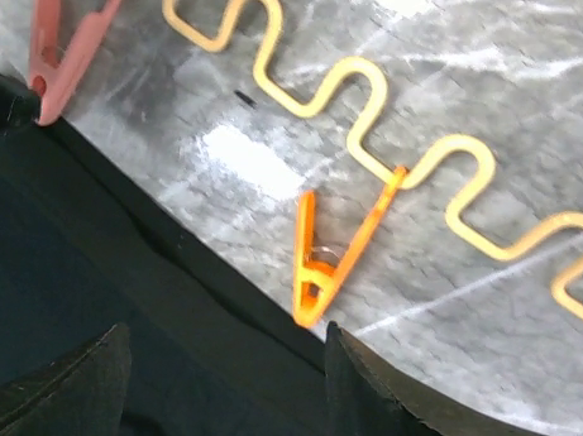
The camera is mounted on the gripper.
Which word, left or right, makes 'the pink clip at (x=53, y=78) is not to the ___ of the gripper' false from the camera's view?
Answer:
Left.
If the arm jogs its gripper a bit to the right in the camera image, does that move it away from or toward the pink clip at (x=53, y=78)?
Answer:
Away from.
